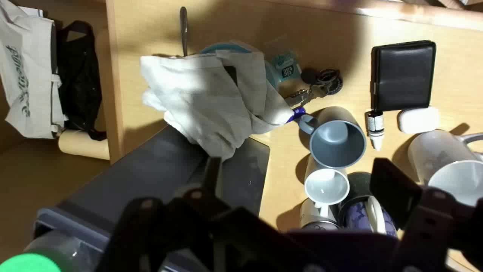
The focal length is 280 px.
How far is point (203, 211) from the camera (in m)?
0.104
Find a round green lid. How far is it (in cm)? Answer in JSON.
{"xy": [27, 261], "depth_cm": 21.5}
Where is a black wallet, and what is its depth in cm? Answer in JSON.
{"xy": [403, 61], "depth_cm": 43.4}
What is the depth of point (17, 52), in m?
0.903
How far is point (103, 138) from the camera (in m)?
1.029
